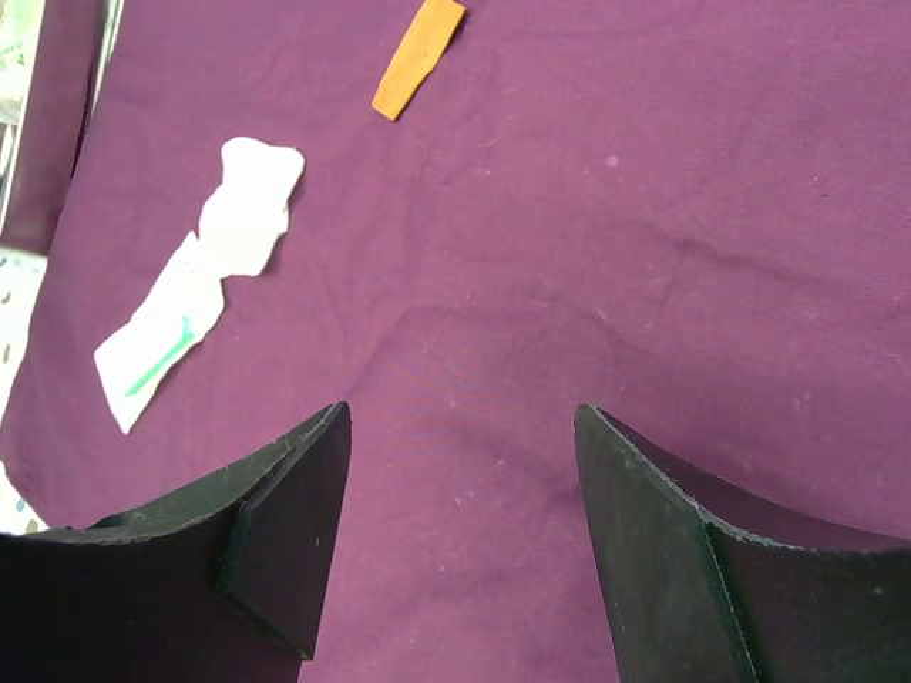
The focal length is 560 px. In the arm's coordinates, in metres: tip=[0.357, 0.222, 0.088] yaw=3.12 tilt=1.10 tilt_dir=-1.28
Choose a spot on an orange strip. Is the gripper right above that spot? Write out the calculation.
Orange strip: pixel (432, 29)
Spot straight below the gripper: (560, 421)
Error right in the image: about -0.052 m
Error up in the image: about 0.175 m
Image right, in the arm's axes = (cos(yaw), sin(yaw)) = (cos(3.12), sin(3.12)) = (-1.000, 0.022)
Image up, in the arm's axes = (-sin(yaw), cos(yaw)) = (-0.022, -1.000)
Move = error right * image right + error up * image up = -0.052 * (-1.000, 0.022) + 0.175 * (-0.022, -1.000) = (0.048, -0.176) m
Goal = tip + move = (0.357, 0.222) + (0.048, -0.176) = (0.405, 0.046) m
Distance to move = sqrt(0.048^2 + (-0.176)^2) = 0.182 m
Lined up (within 0.02 m)? 0.182 >= 0.02, so no
